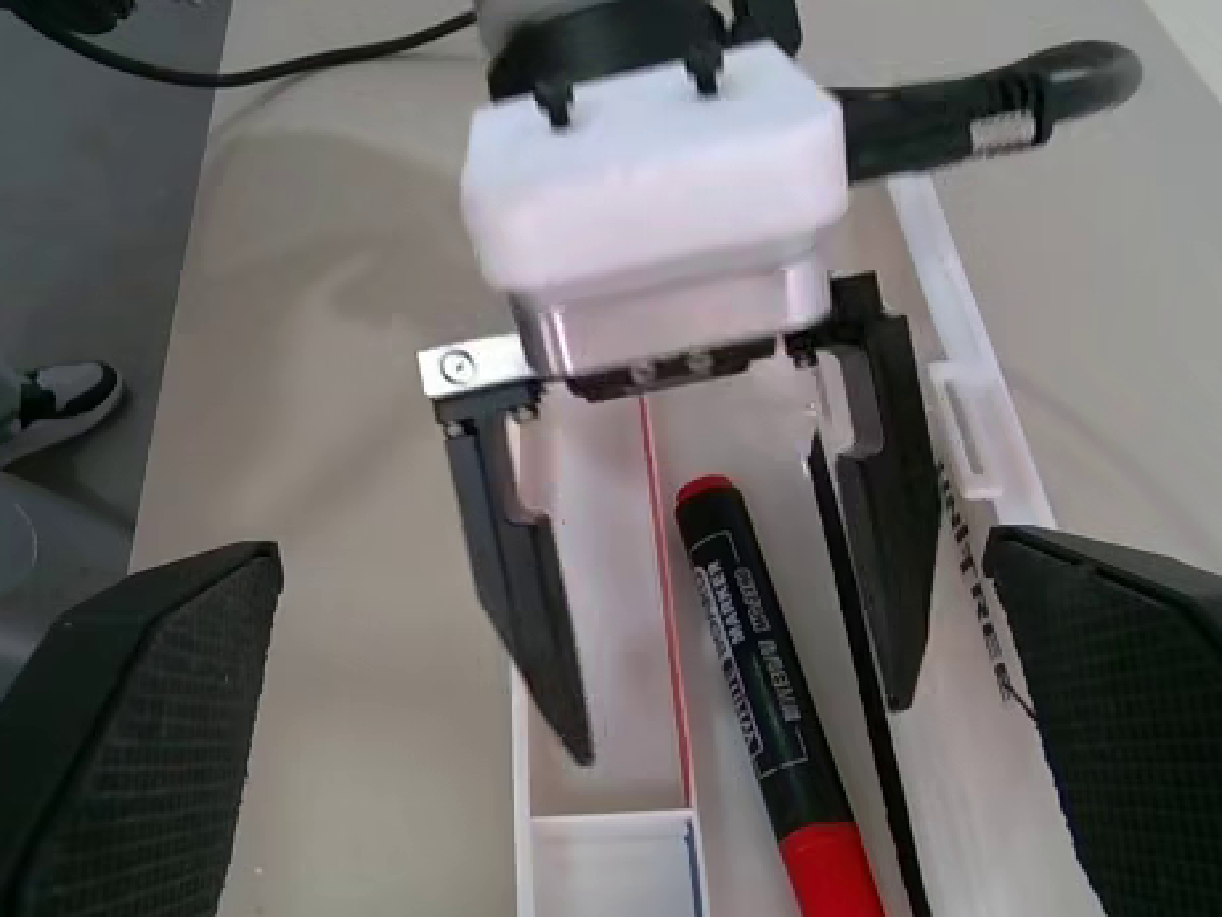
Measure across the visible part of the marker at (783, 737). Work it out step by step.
Real size: about 1.8 cm
Opposite edges: (747, 750), (820, 726)
Size in the image = sqrt((820 - 747)^2 + (750 - 726)^2) = 77 px
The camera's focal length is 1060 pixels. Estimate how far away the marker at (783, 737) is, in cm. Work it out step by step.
Distance from the camera = focal length * real size / size in the image = 1060 * 1.8 / 77 = 24.8 cm
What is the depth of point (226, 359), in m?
0.327
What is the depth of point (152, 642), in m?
0.073
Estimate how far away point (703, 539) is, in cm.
27.4
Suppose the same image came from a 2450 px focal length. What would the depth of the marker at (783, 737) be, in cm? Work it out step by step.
Distance from the camera = focal length * real size / size in the image = 2450 * 1.8 / 77 = 57.3 cm
